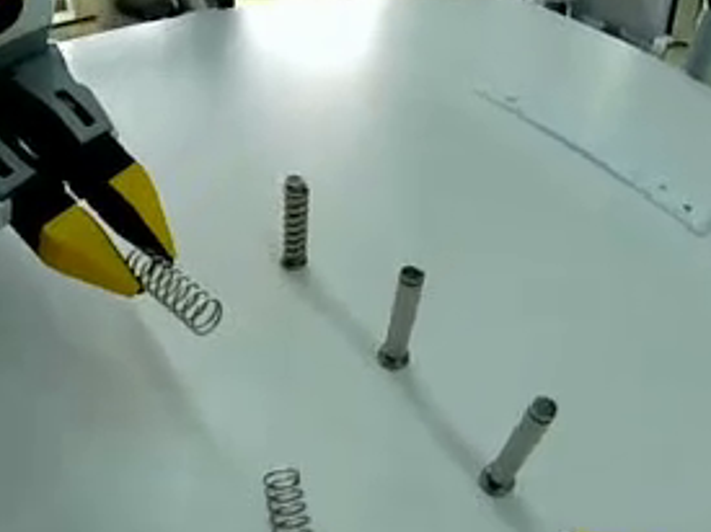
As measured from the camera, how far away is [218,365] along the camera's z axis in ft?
0.88

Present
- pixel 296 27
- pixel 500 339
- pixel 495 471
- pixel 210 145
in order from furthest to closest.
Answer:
pixel 296 27, pixel 210 145, pixel 500 339, pixel 495 471

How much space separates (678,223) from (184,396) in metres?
0.44

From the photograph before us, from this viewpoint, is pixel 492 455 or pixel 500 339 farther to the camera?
pixel 500 339

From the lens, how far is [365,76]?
596mm

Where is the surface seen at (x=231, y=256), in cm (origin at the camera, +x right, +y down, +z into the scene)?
(-7.7, -0.6, 33.5)

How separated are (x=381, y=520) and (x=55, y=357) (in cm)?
18.5

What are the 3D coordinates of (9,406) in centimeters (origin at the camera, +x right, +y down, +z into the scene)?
(-17.0, 7.2, 22.7)

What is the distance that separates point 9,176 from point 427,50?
62.0cm

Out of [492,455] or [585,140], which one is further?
[585,140]

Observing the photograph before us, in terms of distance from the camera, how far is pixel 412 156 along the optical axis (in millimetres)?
457

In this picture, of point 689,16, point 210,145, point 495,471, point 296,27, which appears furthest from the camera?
point 689,16

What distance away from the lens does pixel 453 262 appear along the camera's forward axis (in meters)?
0.35

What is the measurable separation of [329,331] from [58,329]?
15.2cm

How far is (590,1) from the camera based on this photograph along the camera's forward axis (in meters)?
2.17

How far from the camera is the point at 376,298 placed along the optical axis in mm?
321

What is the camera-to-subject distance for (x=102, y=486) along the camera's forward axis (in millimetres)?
206

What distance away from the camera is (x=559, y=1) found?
2.39 m

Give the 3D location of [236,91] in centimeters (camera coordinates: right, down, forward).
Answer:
(-11.7, -18.0, 53.3)

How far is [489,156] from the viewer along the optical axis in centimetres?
47.4

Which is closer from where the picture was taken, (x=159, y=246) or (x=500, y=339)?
(x=159, y=246)

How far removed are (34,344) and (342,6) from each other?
2.562 feet

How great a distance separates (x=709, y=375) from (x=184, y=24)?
770 mm
